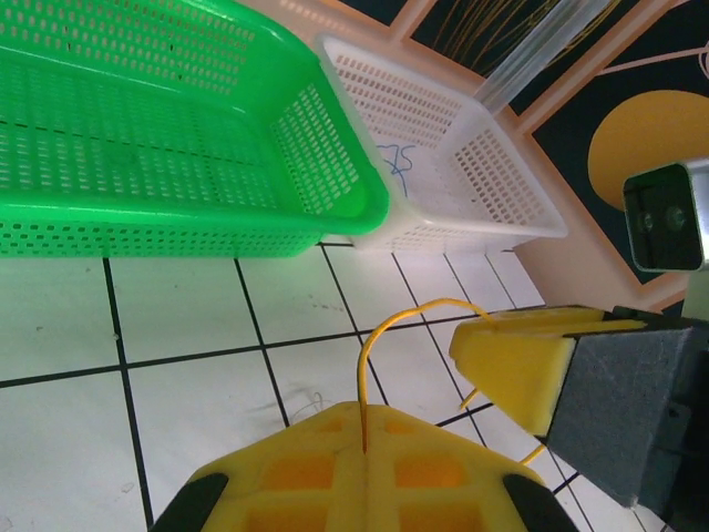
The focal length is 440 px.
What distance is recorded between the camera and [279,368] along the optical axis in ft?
1.11

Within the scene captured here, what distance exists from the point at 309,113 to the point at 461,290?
0.28m

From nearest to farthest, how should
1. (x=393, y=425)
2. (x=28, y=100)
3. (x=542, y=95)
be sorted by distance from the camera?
(x=393, y=425) → (x=28, y=100) → (x=542, y=95)

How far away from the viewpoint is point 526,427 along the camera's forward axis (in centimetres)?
14.0

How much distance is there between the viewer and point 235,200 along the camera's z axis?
0.40 m

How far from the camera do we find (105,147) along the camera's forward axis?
350mm

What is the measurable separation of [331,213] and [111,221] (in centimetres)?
21.5

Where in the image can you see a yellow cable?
(413, 311)

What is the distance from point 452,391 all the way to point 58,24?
1.553 feet

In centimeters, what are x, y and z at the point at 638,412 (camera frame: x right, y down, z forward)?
(8.8, 4.5, 13.4)

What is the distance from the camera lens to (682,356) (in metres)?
0.13

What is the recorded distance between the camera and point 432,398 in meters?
0.41

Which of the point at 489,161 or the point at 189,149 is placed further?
the point at 489,161

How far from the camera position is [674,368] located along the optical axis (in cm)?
13.2

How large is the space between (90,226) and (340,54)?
1.183 feet

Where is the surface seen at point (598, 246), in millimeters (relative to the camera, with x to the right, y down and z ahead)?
(383, -34, 676)

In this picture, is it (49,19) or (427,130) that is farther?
(427,130)

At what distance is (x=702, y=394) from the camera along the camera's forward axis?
5.50 inches
